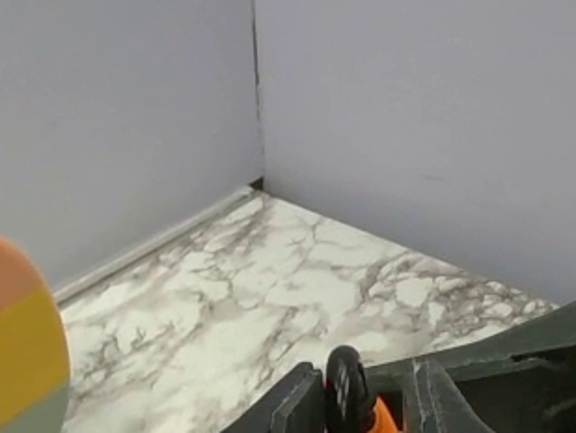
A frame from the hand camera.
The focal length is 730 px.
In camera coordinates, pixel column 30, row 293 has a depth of 50 centimeters.
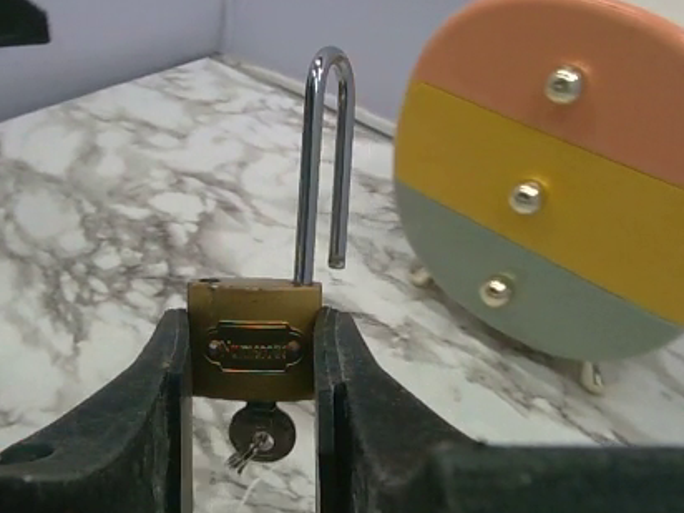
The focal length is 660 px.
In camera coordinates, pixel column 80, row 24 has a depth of 76 centimeters.
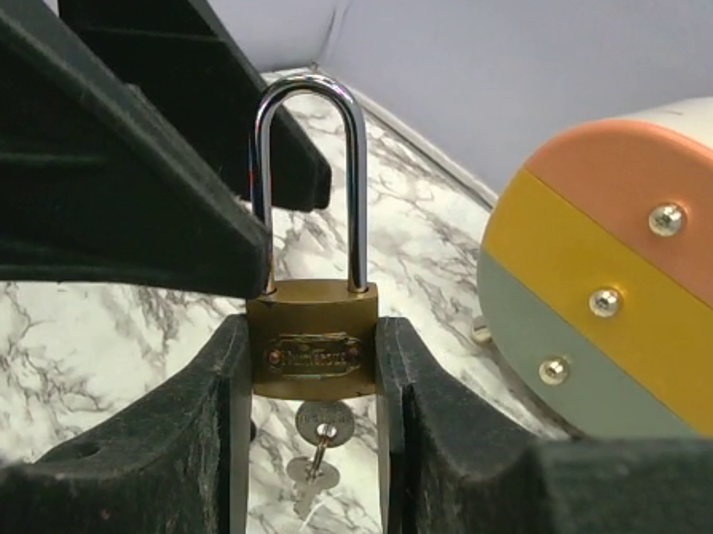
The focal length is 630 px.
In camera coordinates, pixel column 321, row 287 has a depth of 14 centimeters.
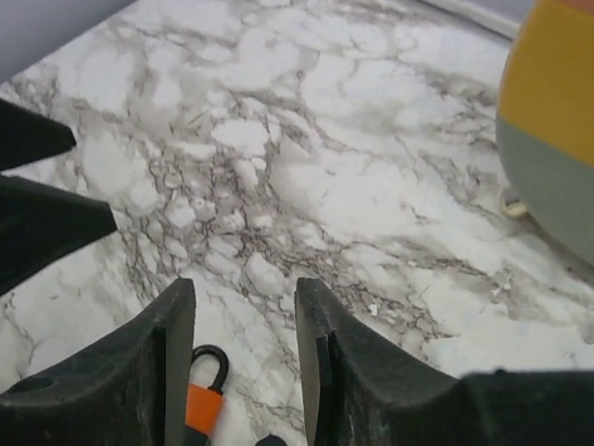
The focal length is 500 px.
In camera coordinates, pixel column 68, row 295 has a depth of 37 centimeters.
